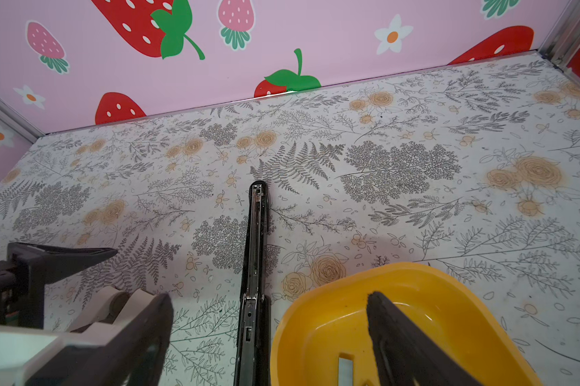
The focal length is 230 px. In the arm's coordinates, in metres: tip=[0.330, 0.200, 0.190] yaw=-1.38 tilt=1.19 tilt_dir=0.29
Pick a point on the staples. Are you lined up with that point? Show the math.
Staples: pixel (345, 366)
Spot straight below the gripper: (310, 351)
Offset right in the picture ~ 0.030 m
Offset up in the picture ~ -0.012 m
Picture right, in the arm's axes = (cos(yaw), sin(yaw)) = (cos(-1.38), sin(-1.38)) = (0.190, -0.982)
Picture up, in the arm's axes = (-sin(yaw), cos(yaw)) = (0.982, 0.190)
Move = offset right * picture right + offset up * picture up = 0.030 * (0.190, -0.982) + (-0.012) * (0.982, 0.190) = (-0.006, -0.032) m
Target = tip + move = (0.330, 0.200) + (-0.006, -0.032) = (0.324, 0.168) m
Distance to move = sqrt((-0.006)**2 + (-0.032)**2) = 0.033 m
Lined up (within 0.02 m)? 0.033 >= 0.02, so no
